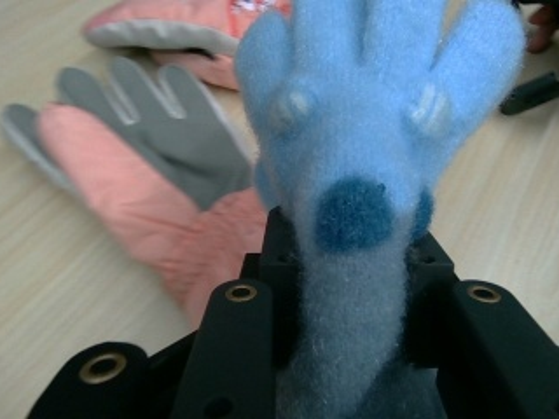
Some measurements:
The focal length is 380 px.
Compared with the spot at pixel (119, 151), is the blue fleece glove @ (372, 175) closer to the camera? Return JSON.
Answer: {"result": true}
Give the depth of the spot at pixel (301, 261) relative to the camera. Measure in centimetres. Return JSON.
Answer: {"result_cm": 8.0}
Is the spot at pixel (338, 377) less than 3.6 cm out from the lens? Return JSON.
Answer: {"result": false}
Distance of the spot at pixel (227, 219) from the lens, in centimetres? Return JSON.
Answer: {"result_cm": 19.3}
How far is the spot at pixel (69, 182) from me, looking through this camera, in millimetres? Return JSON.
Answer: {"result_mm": 215}
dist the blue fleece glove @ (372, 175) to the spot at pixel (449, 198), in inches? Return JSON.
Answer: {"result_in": 8.0}
